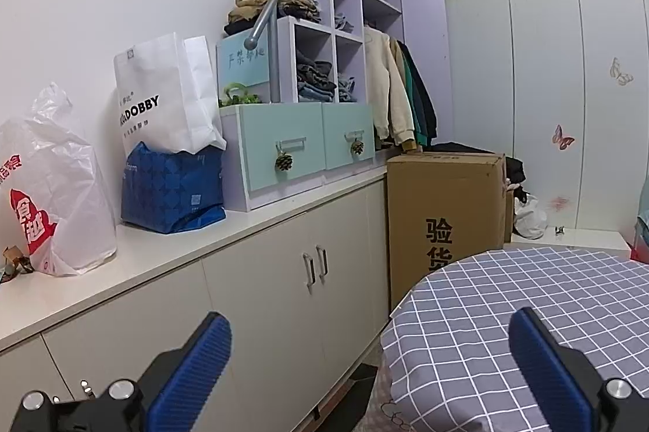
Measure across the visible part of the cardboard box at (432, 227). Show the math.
Physical span ≈ 46.6 cm
Opposite edges: (388, 229), (504, 226)
Apparent span = sqrt((504 - 388)^2 + (229 - 226)^2) = 116 px
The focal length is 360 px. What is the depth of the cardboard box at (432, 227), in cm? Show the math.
Depth = focal length * physical span / apparent span = 360 * 46.6 / 116 = 144.6 cm
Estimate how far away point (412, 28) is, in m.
1.78
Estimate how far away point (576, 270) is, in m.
0.62
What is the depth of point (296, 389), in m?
1.01
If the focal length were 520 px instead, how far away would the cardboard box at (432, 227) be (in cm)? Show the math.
Depth = focal length * physical span / apparent span = 520 * 46.6 / 116 = 208.9 cm
